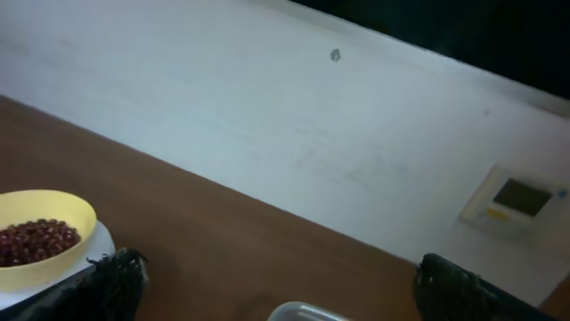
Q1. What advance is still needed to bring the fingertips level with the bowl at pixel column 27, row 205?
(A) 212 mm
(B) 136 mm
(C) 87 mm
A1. (A)

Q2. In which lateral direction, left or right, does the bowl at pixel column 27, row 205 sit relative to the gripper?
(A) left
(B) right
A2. (A)

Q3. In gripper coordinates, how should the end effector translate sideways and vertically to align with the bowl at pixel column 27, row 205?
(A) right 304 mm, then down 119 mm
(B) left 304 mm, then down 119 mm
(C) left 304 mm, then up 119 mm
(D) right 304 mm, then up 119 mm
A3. (B)

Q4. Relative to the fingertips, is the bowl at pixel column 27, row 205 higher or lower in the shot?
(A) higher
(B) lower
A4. (A)

